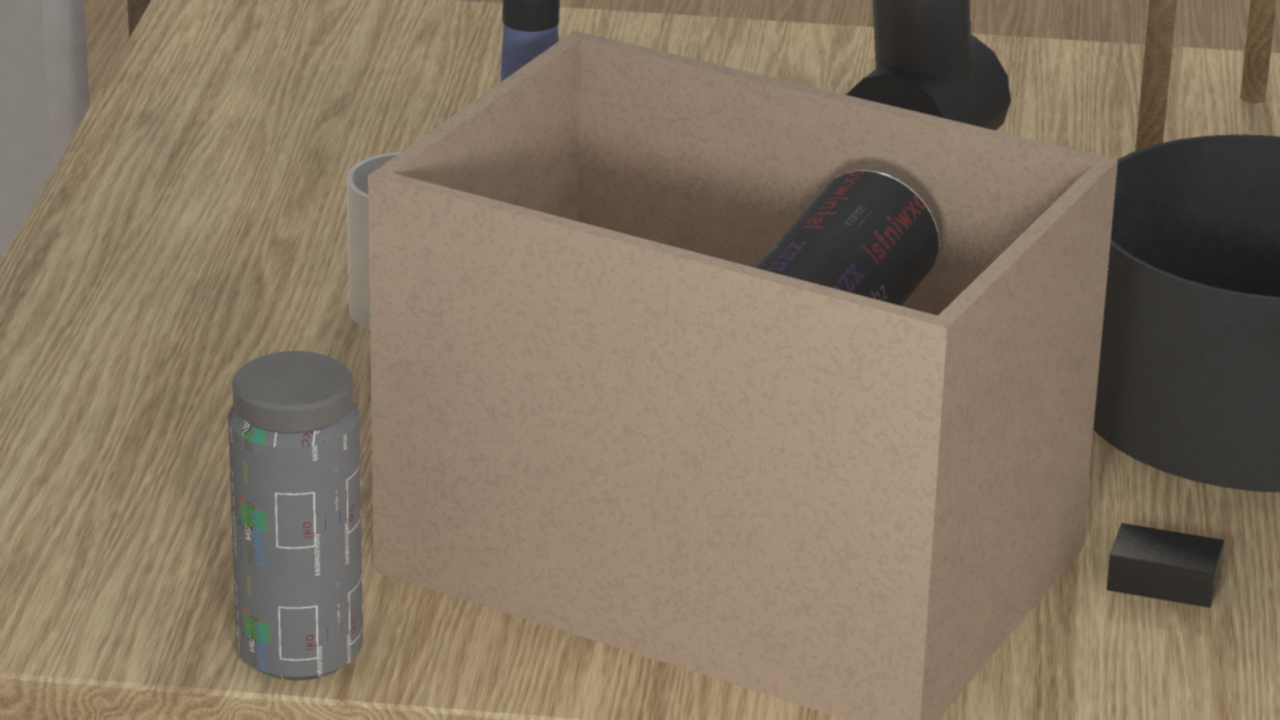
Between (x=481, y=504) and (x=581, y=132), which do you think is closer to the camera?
(x=481, y=504)

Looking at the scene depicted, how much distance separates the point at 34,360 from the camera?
206.4 cm

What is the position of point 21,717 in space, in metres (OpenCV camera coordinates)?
(-0.297, 0.172, 1.800)

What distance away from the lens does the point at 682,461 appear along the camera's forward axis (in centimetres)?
175.4

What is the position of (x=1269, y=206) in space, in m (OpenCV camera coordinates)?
(0.353, -0.086, 2.100)

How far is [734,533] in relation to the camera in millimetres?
1757

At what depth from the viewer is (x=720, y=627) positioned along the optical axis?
70.29 inches

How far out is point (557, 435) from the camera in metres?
1.784

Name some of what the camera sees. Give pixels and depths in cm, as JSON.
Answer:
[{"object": "block", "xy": [1165, 565], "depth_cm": 186.1}]

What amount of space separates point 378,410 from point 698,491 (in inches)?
6.94

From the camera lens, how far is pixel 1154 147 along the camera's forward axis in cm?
206.7

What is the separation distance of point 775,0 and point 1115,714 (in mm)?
2760

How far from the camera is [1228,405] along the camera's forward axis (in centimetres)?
194.6

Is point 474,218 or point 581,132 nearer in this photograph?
point 474,218

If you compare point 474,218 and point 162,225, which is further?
point 162,225

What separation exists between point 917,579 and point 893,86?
470mm

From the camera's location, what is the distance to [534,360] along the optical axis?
1.772 meters

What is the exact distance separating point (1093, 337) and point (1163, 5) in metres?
0.435
